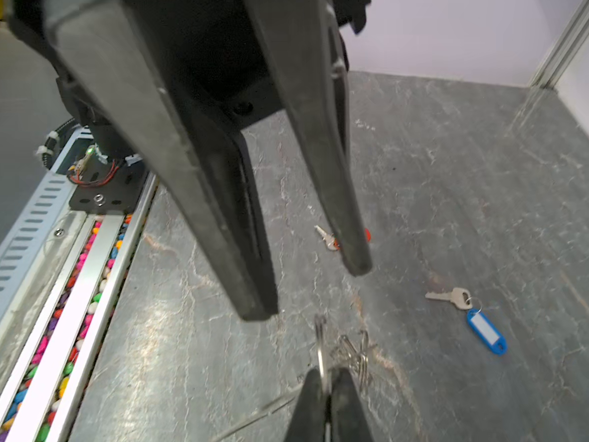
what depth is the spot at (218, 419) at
0.308 meters, roughly.
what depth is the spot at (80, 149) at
0.478 meters, roughly.
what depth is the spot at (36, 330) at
0.348 meters, roughly.
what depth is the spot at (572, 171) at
0.503 meters, roughly.
